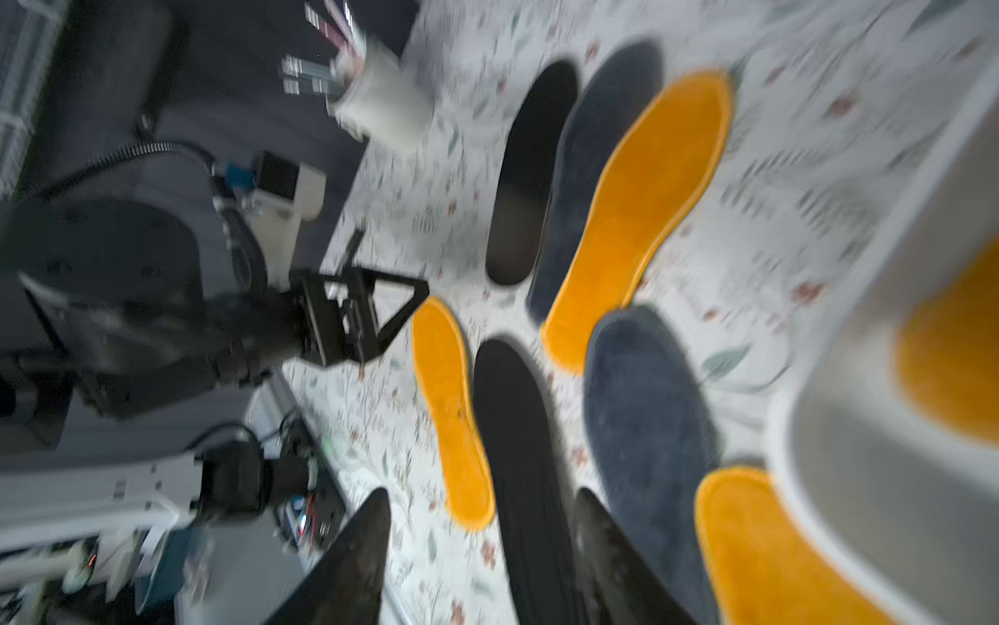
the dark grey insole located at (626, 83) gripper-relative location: right: 12.2 cm / up: 11.4 cm / forward: 29.5 cm
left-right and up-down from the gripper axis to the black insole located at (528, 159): right: 4.4 cm / up: 5.3 cm
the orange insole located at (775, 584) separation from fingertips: 20.2 cm
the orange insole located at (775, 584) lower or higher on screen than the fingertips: lower
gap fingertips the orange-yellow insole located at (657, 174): 26.5 cm
